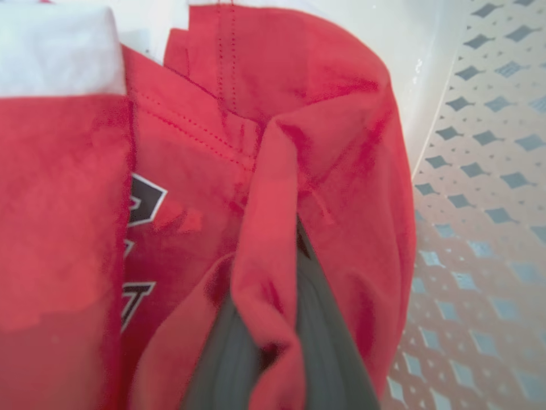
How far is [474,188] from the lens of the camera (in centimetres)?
9.0

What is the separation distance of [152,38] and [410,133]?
112 mm

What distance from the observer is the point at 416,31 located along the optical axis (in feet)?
0.366

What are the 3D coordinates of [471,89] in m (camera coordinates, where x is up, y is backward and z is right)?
(0.043, -0.097, 0.073)

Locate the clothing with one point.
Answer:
(35, 199)

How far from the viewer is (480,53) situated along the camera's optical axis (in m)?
0.095

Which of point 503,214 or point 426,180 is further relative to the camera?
point 426,180

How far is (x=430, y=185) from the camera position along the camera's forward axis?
0.109m

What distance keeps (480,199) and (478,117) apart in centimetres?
3.0

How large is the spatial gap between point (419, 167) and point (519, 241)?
0.050 meters

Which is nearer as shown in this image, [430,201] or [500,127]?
[500,127]

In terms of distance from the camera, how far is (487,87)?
9.1 cm

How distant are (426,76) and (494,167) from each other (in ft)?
0.173

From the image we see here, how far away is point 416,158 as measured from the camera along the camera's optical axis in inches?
4.63

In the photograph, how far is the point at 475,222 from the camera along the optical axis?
0.087 meters

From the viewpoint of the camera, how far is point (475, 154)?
0.092 meters

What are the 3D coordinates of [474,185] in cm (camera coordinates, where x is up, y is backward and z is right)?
(0.6, -9.0, 6.8)
